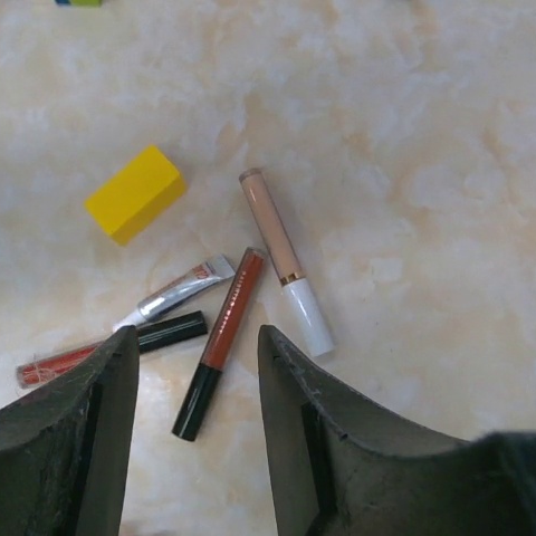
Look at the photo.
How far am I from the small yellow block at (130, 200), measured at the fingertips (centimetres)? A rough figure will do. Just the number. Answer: 12
